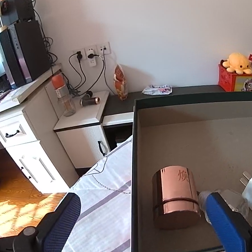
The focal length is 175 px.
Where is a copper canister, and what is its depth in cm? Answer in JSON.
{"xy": [175, 201], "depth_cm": 14.7}
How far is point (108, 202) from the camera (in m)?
0.205
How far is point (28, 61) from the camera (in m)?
0.732
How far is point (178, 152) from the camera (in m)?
0.250
